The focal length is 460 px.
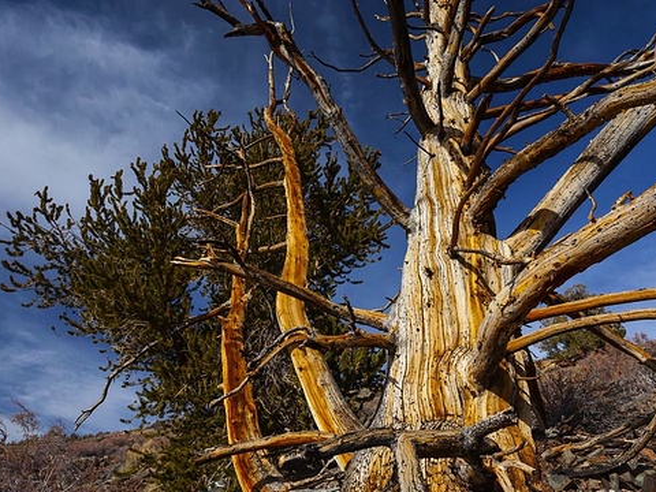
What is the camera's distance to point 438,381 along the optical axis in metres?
2.33

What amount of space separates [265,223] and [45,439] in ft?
33.7

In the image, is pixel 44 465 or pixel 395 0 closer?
pixel 395 0

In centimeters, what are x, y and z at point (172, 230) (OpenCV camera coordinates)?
(-258, -26, 750)

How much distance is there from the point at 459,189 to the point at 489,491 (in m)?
1.78

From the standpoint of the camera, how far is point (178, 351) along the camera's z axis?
7.38 m

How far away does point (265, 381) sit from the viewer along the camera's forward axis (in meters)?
6.11

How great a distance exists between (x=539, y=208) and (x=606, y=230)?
2.85ft

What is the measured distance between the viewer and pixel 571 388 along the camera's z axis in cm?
857

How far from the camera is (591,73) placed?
13.8ft

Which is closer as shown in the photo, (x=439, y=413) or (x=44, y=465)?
(x=439, y=413)

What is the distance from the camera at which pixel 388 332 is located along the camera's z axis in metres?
2.71

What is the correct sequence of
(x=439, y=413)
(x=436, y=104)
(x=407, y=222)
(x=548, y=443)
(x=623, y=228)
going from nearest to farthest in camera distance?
(x=623, y=228) → (x=439, y=413) → (x=407, y=222) → (x=436, y=104) → (x=548, y=443)

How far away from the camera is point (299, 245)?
362cm

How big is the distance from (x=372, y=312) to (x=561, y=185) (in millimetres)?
1329

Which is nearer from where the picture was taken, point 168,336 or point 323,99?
point 323,99

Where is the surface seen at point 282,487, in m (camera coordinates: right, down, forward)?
(-0.26, 1.37, 2.62)

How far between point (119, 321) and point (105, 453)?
46.5 ft

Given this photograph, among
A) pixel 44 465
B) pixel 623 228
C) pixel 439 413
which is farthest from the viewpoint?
pixel 44 465

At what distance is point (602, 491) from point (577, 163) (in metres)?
3.61

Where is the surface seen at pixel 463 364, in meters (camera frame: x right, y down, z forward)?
(0.65, 0.57, 2.30)

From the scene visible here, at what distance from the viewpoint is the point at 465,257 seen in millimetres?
2719

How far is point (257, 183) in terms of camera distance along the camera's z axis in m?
8.30
